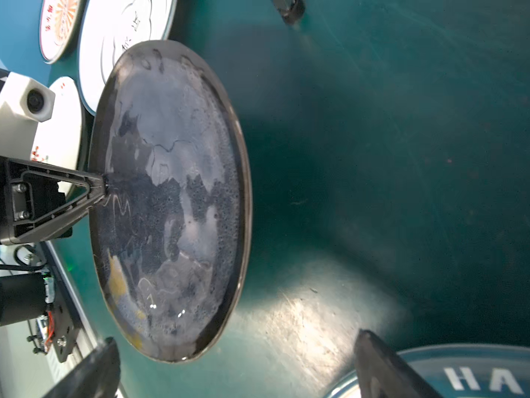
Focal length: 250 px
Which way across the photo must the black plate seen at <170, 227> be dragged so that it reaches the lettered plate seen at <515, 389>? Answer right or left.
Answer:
right
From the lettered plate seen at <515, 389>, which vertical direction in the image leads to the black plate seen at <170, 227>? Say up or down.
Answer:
up
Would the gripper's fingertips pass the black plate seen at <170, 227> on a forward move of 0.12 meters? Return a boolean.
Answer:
true
